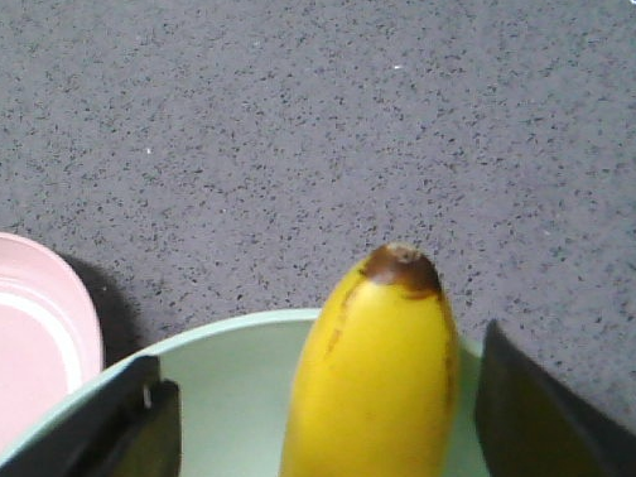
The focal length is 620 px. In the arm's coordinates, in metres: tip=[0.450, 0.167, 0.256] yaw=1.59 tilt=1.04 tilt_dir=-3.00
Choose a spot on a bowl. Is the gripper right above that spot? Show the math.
Bowl: at (232, 366)
Spot straight below the gripper: (343, 426)
Offset right in the picture ≈ -0.038 m
Offset up in the picture ≈ 0.034 m
Picture right, in the arm's axes = (cos(yaw), sin(yaw)) = (cos(1.59), sin(1.59)) = (-0.019, 1.000)
Picture up, in the arm's axes = (-sin(yaw), cos(yaw)) = (-1.000, -0.019)
Move = offset right × picture right + offset up × picture up = -0.038 × (-0.019, 1.000) + 0.034 × (-1.000, -0.019) = (-0.033, -0.039) m
Goal = tip + move = (0.450, 0.167) + (-0.033, -0.039) = (0.417, 0.128) m
Length of the move = √((-0.033)² + (-0.039)²) = 0.051 m
Lined up (within 0.02 m)? 0.051 ≥ 0.02, so no
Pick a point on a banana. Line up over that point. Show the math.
Banana: at (375, 384)
Spot straight below the gripper: (343, 426)
Offset right in the picture ≈ 0.007 m
Offset up in the picture ≈ 0.006 m
Picture right, in the arm's axes = (cos(yaw), sin(yaw)) = (cos(1.59), sin(1.59)) = (-0.019, 1.000)
Picture up, in the arm's axes = (-sin(yaw), cos(yaw)) = (-1.000, -0.019)
Move = offset right × picture right + offset up × picture up = 0.007 × (-0.019, 1.000) + 0.006 × (-1.000, -0.019) = (-0.006, 0.007) m
Goal = tip + move = (0.450, 0.167) + (-0.006, 0.007) = (0.444, 0.174) m
Length of the move = √((-0.006)² + 0.007²) = 0.009 m
Lined up already (within 0.02 m)? 0.009 < 0.02, so yes
